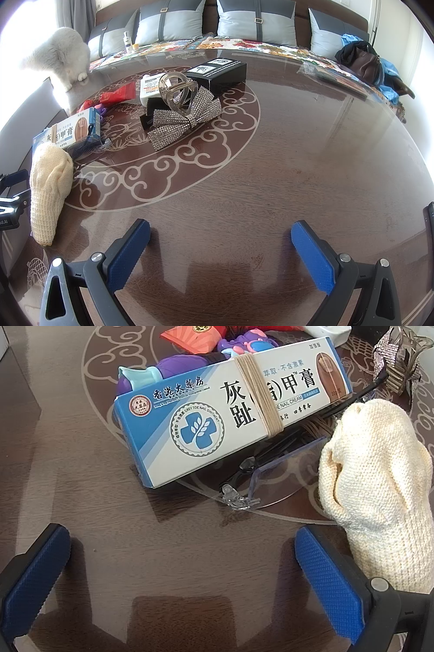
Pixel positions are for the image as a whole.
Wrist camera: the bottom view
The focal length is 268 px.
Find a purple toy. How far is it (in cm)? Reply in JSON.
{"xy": [183, 361], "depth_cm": 13.8}
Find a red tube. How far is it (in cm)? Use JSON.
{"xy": [231, 326], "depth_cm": 18.3}
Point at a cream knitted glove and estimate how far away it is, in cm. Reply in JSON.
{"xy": [379, 492], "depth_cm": 8.0}
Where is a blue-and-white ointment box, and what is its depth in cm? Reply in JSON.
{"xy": [223, 405], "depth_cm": 11.7}
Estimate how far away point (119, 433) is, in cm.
15.0
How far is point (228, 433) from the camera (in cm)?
11.7
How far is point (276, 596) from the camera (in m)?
0.10
